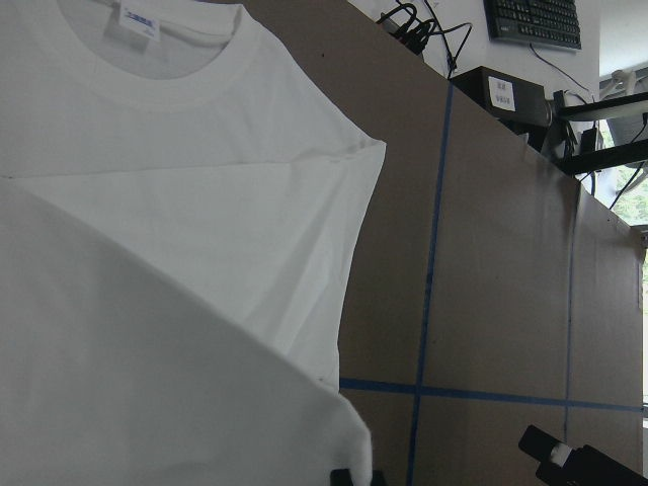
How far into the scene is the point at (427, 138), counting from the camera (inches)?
23.4 inches

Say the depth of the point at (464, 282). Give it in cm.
62.3 centimeters

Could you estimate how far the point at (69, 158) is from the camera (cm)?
32.2 centimeters

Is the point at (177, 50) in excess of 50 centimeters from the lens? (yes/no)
no

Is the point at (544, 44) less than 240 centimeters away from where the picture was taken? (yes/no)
yes

